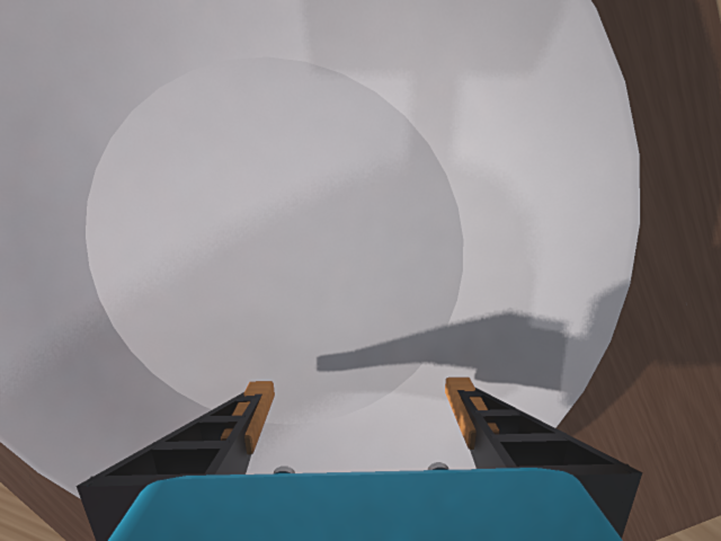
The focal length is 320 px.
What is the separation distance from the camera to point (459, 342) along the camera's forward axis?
13.5cm

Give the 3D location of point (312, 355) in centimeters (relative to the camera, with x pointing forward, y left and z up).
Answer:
(13.7, 2.1, -3.7)

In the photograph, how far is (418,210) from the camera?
0.12m

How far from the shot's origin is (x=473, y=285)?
0.422 ft

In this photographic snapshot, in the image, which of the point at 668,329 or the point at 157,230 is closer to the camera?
the point at 157,230

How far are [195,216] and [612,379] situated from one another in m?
0.20

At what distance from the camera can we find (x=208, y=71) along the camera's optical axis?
0.354ft

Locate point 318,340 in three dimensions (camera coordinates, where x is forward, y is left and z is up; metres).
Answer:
(0.135, 0.018, -0.030)

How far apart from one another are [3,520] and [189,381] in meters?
0.14

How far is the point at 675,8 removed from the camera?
0.358 feet

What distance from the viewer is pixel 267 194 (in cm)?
11.9

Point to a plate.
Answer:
(304, 221)

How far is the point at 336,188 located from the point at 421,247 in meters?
0.04

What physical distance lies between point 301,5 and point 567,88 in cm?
8.8

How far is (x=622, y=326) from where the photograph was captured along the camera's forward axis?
14.1cm

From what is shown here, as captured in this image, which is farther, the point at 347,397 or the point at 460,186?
the point at 347,397

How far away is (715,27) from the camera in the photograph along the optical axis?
11.1 centimetres
